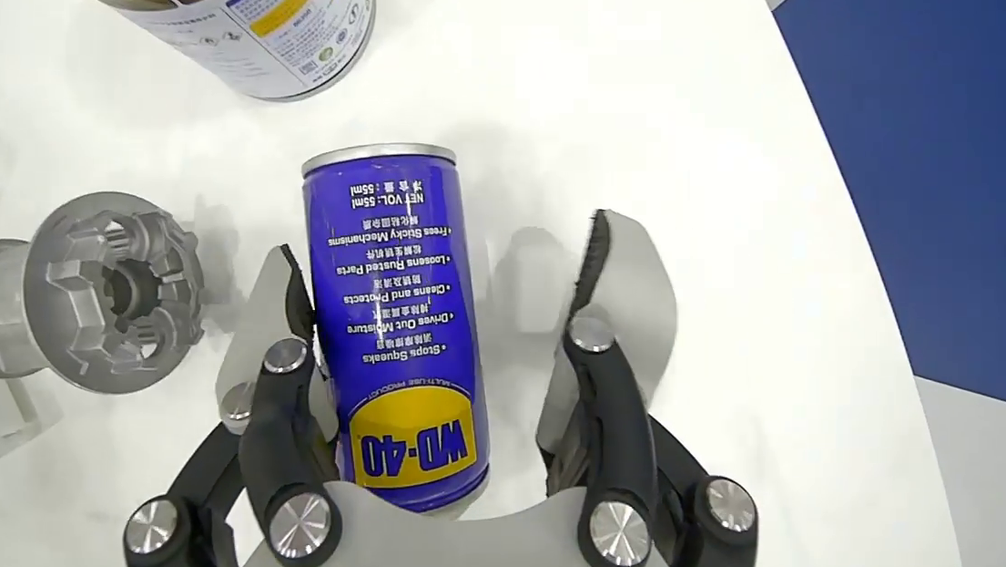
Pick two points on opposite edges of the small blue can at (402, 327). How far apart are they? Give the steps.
Real span ≈ 3.8 cm
Endpoints: (320, 337), (474, 319)
Span in pixels = √((474 - 320)² + (337 - 319)²) = 155 px
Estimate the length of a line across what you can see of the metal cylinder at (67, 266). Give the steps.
Real span ≈ 4.6 cm
Endpoints: (63, 378), (70, 202)
Span in pixels = √((70 - 63)² + (378 - 202)²) = 176 px
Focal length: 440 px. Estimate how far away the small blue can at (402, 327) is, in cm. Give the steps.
Depth = focal length · real span / span in pixels = 440 · 3.8 / 155 = 10.8 cm
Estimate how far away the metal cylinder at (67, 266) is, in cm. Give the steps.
Depth = focal length · real span / span in pixels = 440 · 4.6 / 176 = 11.5 cm
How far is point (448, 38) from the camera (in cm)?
15.0
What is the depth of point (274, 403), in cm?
7.8
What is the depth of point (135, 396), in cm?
15.6
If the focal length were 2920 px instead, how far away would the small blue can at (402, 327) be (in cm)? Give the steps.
Depth = focal length · real span / span in pixels = 2920 · 3.8 / 155 = 71.6 cm
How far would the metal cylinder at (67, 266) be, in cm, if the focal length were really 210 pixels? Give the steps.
Depth = focal length · real span / span in pixels = 210 · 4.6 / 176 = 5.5 cm
